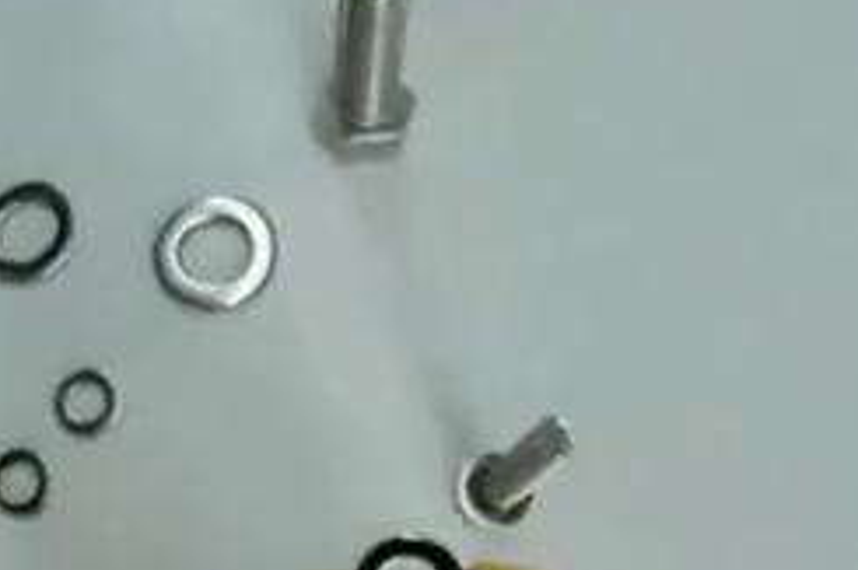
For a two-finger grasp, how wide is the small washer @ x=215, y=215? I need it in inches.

1.4 in

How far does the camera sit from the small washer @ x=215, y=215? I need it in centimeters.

22.1 cm

